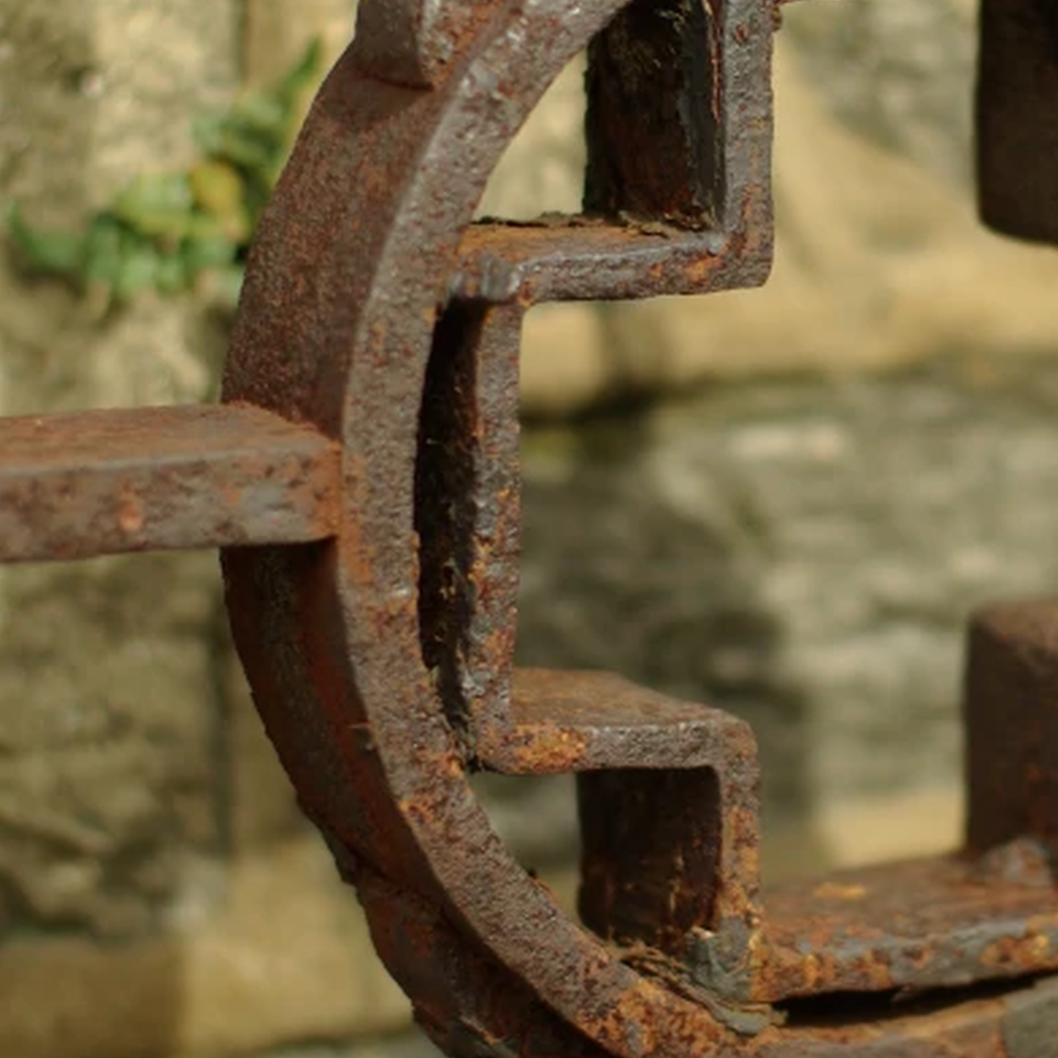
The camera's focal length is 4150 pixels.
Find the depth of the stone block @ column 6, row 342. Approximately 0.876 m.
